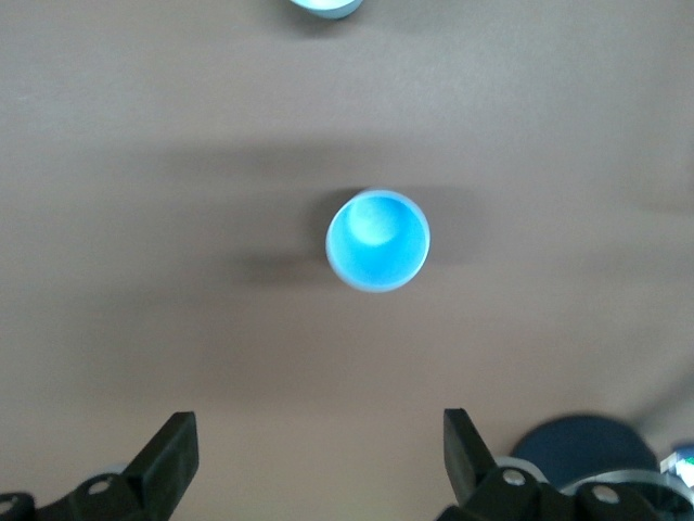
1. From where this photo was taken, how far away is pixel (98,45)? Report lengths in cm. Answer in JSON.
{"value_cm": 35.0}
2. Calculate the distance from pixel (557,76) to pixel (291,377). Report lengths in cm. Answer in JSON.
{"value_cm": 37.5}
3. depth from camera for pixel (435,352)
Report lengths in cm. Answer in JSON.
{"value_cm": 42.9}
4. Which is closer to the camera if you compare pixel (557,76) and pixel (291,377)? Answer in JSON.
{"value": "pixel (557,76)"}
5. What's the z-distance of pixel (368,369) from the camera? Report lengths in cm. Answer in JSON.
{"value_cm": 44.0}
